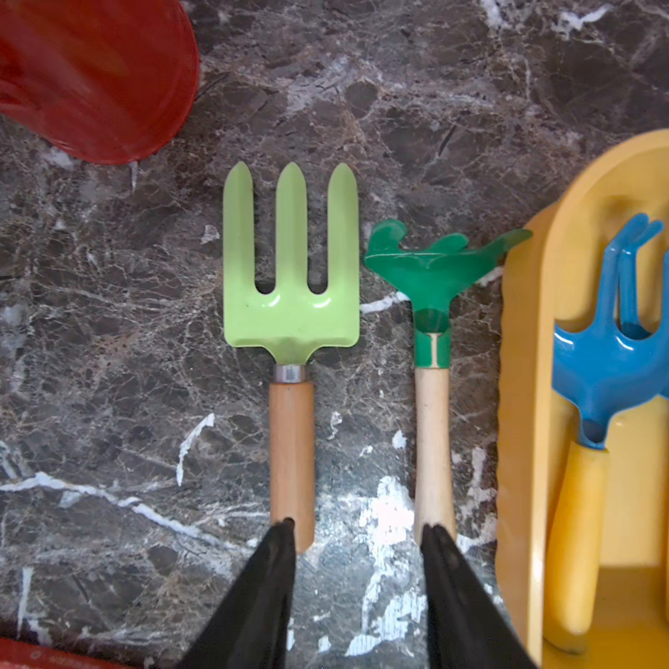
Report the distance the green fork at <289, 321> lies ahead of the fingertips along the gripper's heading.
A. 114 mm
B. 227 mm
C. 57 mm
A
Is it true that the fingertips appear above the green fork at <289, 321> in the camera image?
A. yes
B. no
B
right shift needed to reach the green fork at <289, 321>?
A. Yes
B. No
B
